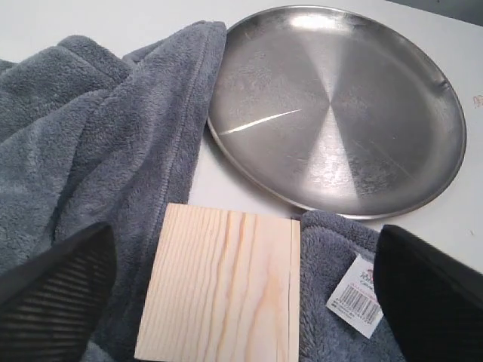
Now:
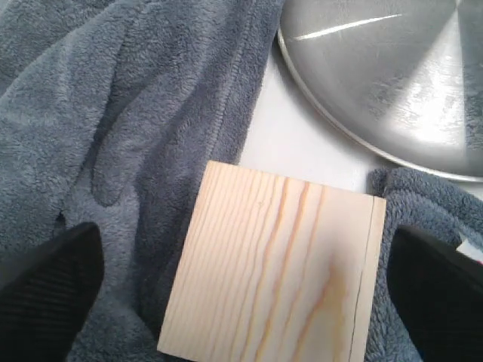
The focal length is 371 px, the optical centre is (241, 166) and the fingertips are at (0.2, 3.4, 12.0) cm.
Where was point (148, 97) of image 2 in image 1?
[105, 169]
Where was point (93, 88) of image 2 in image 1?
[59, 161]
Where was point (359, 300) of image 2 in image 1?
[290, 294]
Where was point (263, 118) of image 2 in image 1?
[201, 184]
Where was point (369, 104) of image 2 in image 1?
[281, 170]
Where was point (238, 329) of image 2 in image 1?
[202, 329]
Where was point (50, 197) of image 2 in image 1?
[19, 253]
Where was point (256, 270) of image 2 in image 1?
[212, 280]
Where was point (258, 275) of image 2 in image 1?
[214, 284]
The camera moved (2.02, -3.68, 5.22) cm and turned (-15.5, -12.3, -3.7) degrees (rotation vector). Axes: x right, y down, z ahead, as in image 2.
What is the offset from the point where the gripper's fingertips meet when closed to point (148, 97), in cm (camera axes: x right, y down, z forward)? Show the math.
In image 1: (105, 169)
Lens distortion: small
Without the rotation = (105, 169) rotated by (15.5, 12.3, 3.7) degrees = (190, 62)
Parallax in x = 190 − 148 = 42 px
Pixels from centre = 190 − 241 = -51 px
Depth = (focal length × move right − pixels from centre × move ahead) / parallax = (371 × 2.02 − (-51) × 5.22) / 42 = (749.42 − (-266.22)) / 42 = 1015.64 / 42 = 24.2 cm
Right of the camera = (x − centre x) × depth / focal length = (148 − 241) × 24.2 / 371 = -6.1 cm
Down from the camera = (y − centre y) × depth / focal length = (97 − 166) × 24.2 / 371 = -4.5 cm
Offset = (right, down, depth) − fingertips = (-6.1, -4.5, 24.2) − (0.2, 3.4, 12.0) = (-6.3, -7.9, 12.2) cm
Between the fingers? no
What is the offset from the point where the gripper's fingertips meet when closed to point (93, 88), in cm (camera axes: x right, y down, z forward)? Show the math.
In image 1: (59, 161)
Lens distortion: small
Without the rotation = (59, 161) rotated by (15.5, 12.3, 3.7) degrees = (148, 53)
Parallax in x = 148 − 93 = 55 px
Pixels from centre = 148 − 241 = -93 px
Depth = (focal length × move right − pixels from centre × move ahead) / parallax = (371 × 2.02 − (-93) × 5.22) / 55 = (749.42 − (-485.46)) / 55 = 1234.88 / 55 = 22.5 cm
Right of the camera ≈ -8.8 cm
Down from the camera ≈ -4.6 cm
Offset = (right, down, depth) − fingertips = (-8.8, -4.6, 22.5) − (0.2, 3.4, 12.0) = (-9.0, -8.0, 10.5) cm
Between the fingers? no
